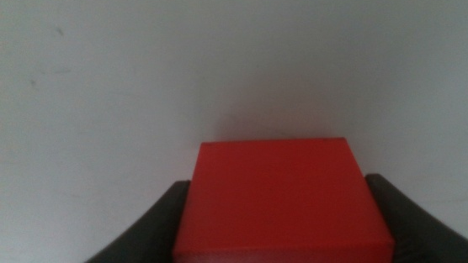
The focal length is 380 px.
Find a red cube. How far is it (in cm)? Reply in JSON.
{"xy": [281, 207], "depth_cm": 10.1}
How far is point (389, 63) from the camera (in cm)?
13.7
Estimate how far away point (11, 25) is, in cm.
11.6
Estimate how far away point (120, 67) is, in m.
0.12
